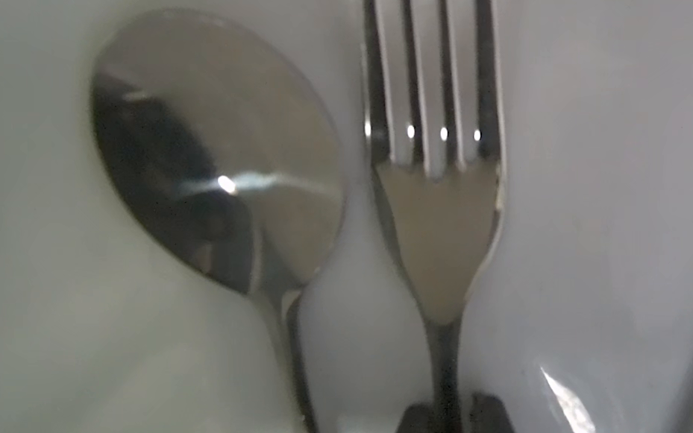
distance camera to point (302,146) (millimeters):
83
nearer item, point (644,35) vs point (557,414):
point (644,35)
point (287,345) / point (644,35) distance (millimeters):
78
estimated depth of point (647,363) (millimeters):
88
